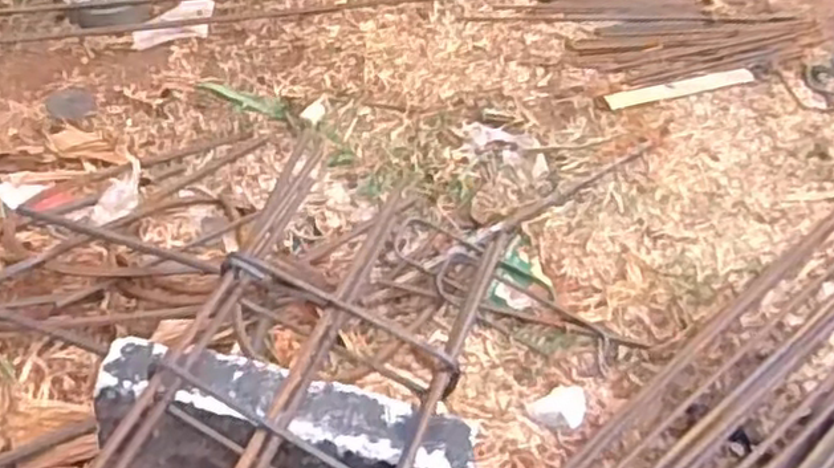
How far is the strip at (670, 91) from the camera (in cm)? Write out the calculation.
Edge pixels: (605, 104), (753, 73)
Real size: about 28.6 cm
Size in pixels = sqrt((753 - 605)^2 + (104 - 73)^2) = 151 px
Focal length: about 850 px
Distance from the camera = focal length * real size / size in pixels = 850 * 28.6 / 151 = 161.0 cm
